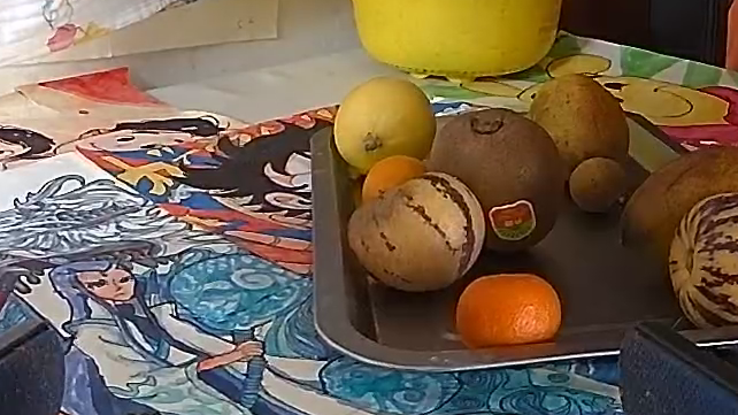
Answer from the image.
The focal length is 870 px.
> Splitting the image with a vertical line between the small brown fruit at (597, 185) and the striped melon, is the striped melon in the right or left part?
Left.
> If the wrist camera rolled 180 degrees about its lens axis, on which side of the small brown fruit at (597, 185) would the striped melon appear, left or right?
Right.
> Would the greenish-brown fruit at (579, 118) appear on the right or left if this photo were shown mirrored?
Left.
